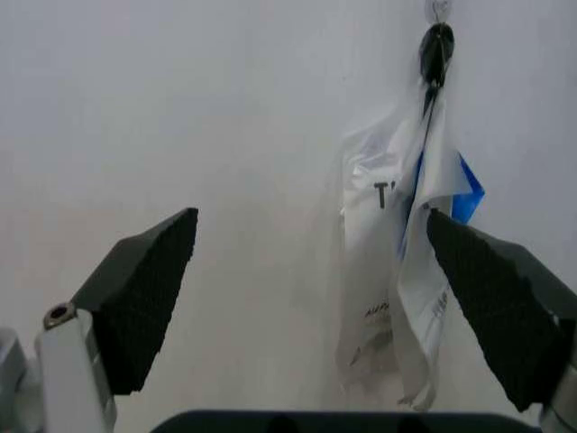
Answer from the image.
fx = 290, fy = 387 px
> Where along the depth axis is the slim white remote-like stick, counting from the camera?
This image doesn't seem to have a slim white remote-like stick in it.
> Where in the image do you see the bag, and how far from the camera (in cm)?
(406, 271), 43.5 centimetres
